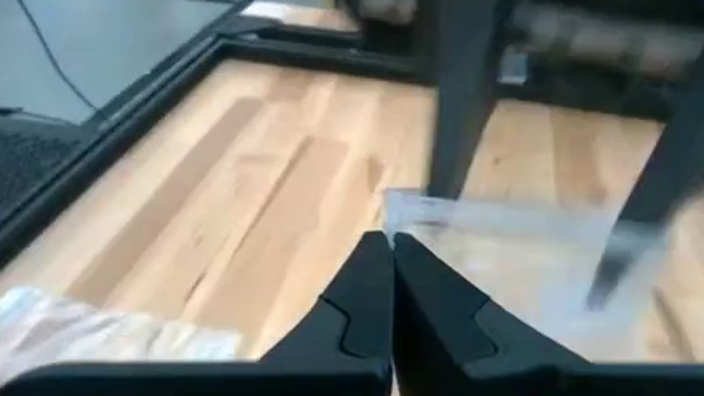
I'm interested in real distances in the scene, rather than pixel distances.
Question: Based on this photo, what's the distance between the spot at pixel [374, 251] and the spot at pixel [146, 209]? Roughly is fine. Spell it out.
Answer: Three hundred thirty-three millimetres.

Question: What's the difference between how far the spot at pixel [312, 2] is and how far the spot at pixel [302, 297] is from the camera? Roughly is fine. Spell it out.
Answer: Two thousand three hundred eighty-three millimetres.

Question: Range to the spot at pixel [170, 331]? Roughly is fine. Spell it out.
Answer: Three hundred six millimetres.

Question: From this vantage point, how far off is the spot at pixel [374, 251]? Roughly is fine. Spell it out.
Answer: Ninety-four millimetres.

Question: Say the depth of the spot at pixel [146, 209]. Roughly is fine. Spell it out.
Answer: Three hundred eighty-six millimetres.

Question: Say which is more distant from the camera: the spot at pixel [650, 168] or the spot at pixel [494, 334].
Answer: The spot at pixel [650, 168].

